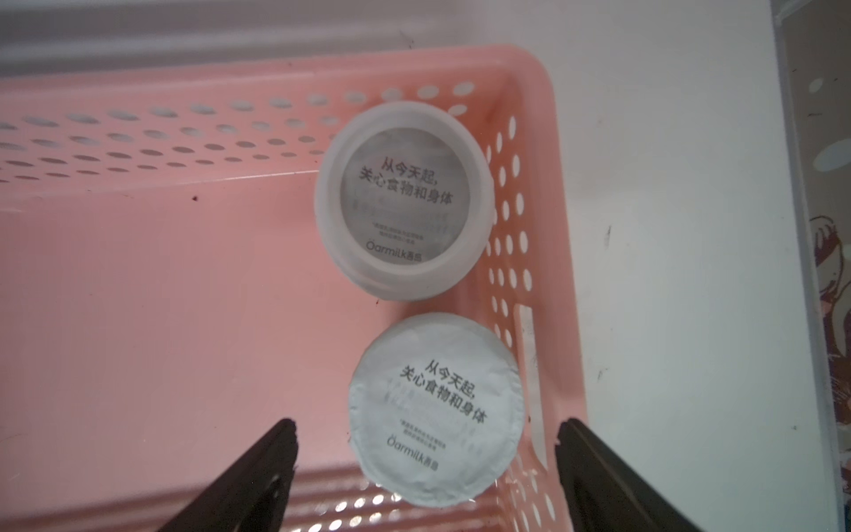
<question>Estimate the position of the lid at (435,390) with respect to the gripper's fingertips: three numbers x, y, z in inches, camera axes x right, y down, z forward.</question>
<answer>(0.1, -0.3, 0.5)</answer>
